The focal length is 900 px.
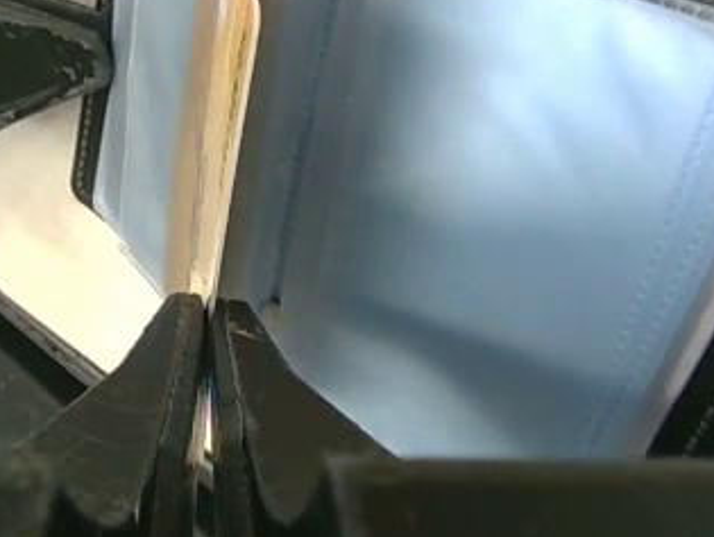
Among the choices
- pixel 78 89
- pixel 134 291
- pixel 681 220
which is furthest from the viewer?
pixel 134 291

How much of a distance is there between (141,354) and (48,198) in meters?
0.149

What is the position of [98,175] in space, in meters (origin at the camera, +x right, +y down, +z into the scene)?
(-0.064, -0.023, 0.214)

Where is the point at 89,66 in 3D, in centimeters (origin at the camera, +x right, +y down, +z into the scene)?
(-6.0, -4.5, 19.2)

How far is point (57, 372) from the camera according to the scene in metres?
0.269

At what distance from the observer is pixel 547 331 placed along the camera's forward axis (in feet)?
0.465

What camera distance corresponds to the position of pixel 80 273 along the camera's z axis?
9.48 inches

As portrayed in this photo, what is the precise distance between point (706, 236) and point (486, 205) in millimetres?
32

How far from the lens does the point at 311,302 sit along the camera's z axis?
0.570ft

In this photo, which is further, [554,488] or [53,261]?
[53,261]

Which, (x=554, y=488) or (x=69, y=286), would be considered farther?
(x=69, y=286)

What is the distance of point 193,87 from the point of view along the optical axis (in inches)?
6.80

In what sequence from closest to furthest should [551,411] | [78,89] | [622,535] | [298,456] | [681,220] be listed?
[622,535], [298,456], [681,220], [551,411], [78,89]

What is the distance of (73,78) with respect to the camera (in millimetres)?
192

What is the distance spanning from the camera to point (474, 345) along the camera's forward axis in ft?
0.497

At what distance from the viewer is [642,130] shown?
0.123 m

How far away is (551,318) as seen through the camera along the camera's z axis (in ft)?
0.461

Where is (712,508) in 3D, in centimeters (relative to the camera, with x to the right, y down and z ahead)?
(1.3, 0.9, 3.6)

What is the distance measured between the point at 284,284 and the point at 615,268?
68 millimetres

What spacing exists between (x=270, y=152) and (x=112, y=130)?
60mm

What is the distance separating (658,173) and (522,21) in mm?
28

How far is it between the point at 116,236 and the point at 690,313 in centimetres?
14.1

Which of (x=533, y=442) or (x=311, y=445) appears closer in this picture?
(x=311, y=445)
